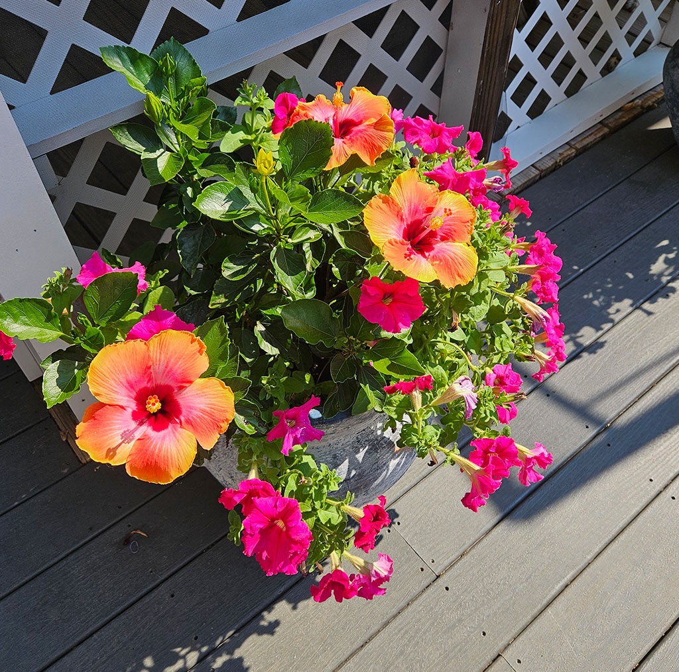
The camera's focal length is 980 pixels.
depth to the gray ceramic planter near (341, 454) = 116.3cm
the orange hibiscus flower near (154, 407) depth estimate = 87.5cm
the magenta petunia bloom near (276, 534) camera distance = 99.4cm
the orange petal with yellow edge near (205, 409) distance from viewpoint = 88.5cm
